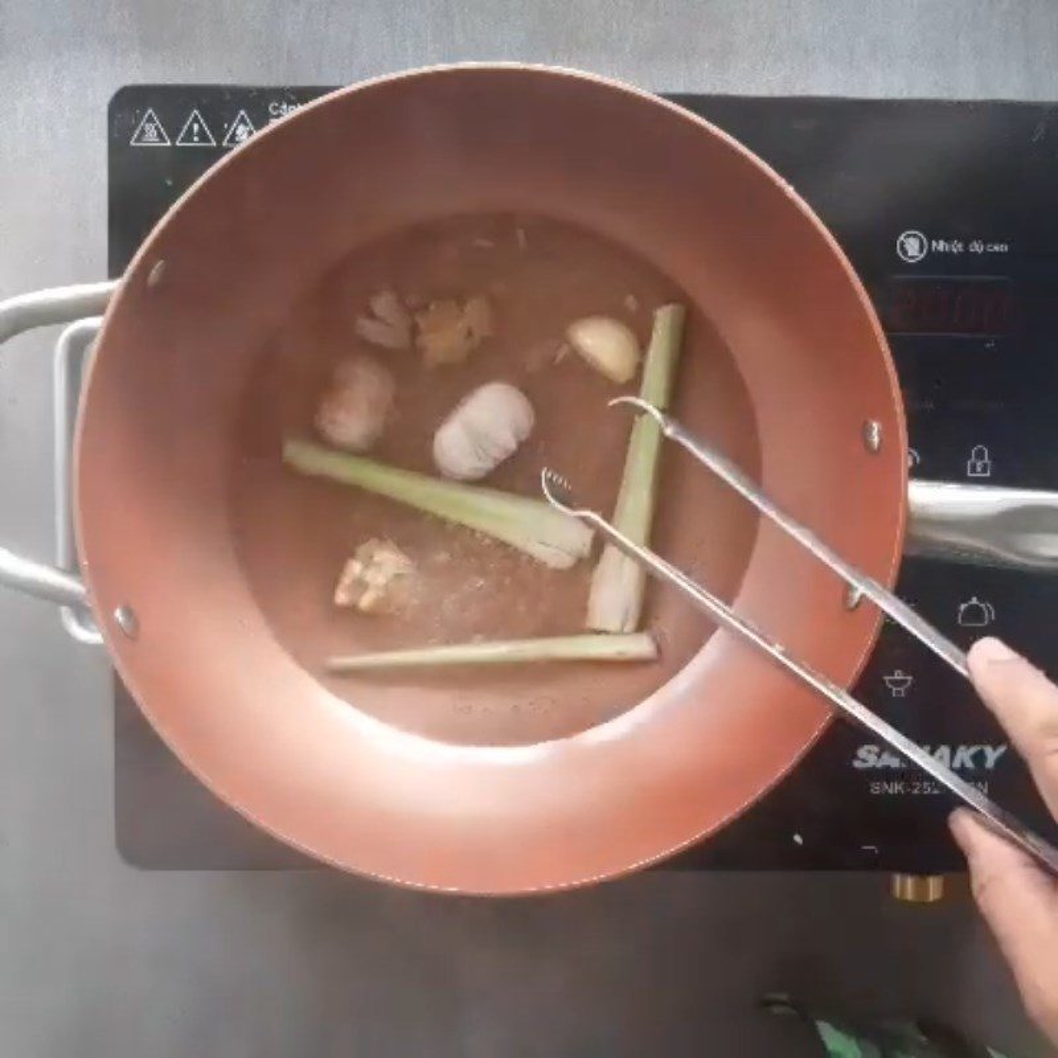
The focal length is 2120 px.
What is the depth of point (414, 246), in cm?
77.2
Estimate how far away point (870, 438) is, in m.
0.702
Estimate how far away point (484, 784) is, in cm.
75.6
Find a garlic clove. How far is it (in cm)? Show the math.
Position in the image: (483, 431)
Opposite edges: (441, 471), (523, 393)
Size in the image = sqrt((523 - 441)^2 + (471 - 393)^2) = 113 px
Physical size ≈ 4.1 cm
Distance = focal length * physical size / size in the image = 2120 * 4.1 / 113 = 76.9 cm
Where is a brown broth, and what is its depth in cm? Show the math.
Position in the image: (458, 557)
Opposite edges: (390, 720), (573, 228)
Size in the image = sqrt((573 - 390)^2 + (720 - 228)^2) = 525 px
Physical size ≈ 19.2 cm
Distance = focal length * physical size / size in the image = 2120 * 19.2 / 525 = 77.5 cm
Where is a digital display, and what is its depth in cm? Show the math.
Position in the image: (947, 307)
Opposite edges: (877, 304), (1017, 308)
Size in the image = sqrt((1017 - 877)^2 + (308 - 304)^2) = 140 px
Physical size ≈ 4.9 cm
Distance = focal length * physical size / size in the image = 2120 * 4.9 / 140 = 74.2 cm
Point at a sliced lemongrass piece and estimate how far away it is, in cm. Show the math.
Position in the image: (504, 653)
Opposite edges: (324, 664), (655, 643)
Size in the image = sqrt((655 - 324)^2 + (664 - 643)^2) = 332 px
Physical size ≈ 12.0 cm
Distance = focal length * physical size / size in the image = 2120 * 12.0 / 332 = 76.6 cm
